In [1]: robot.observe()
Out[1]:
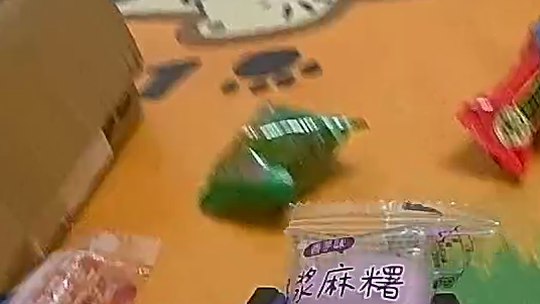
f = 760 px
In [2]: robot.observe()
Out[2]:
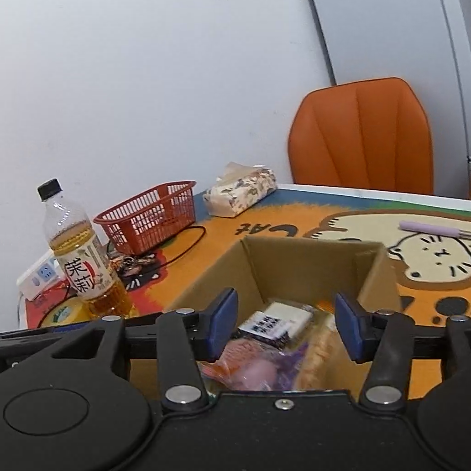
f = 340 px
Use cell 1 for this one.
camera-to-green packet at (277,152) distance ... 28.2 centimeters
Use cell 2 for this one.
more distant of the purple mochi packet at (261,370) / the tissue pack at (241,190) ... the tissue pack
